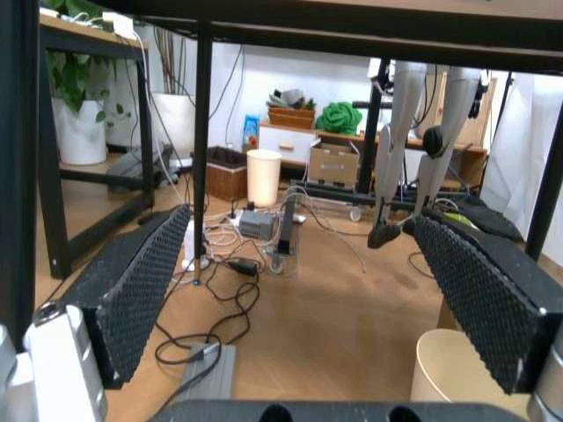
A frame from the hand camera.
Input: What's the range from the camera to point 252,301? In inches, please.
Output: From the lens, point 252,301 is about 45.4 inches away.
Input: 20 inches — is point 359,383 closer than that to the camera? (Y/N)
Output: N.
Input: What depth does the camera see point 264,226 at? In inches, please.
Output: Point 264,226 lies at roughly 61.4 inches from the camera.
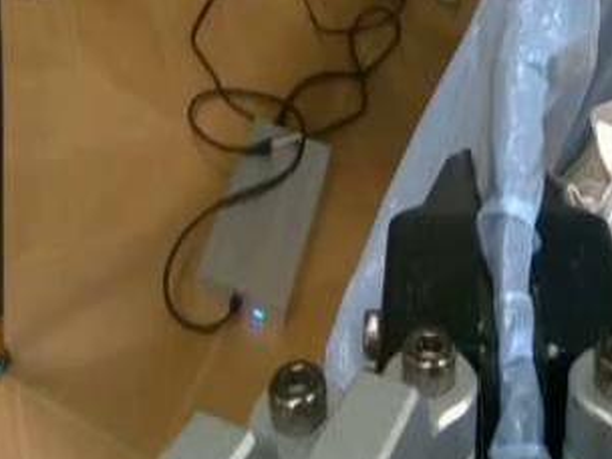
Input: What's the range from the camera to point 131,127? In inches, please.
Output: From the lens, point 131,127 is about 45.4 inches away.
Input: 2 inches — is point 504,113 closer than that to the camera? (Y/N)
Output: N.
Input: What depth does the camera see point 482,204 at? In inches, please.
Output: Point 482,204 lies at roughly 4.5 inches from the camera.
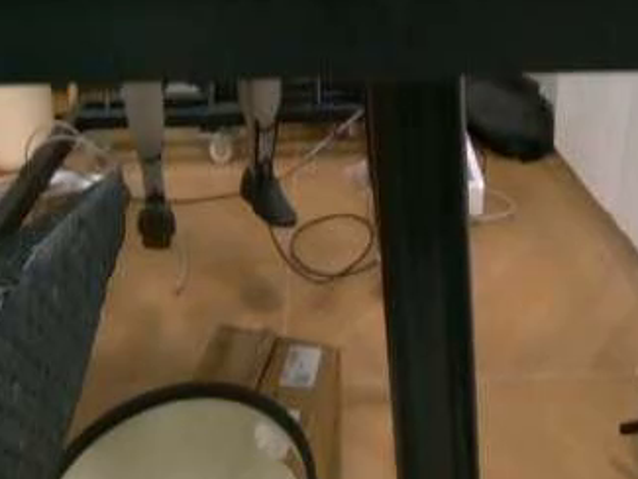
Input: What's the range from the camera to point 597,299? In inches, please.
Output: From the lens, point 597,299 is about 55.8 inches away.
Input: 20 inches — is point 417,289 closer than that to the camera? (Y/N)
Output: Y.
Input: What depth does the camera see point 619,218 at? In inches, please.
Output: Point 619,218 lies at roughly 59.4 inches from the camera.
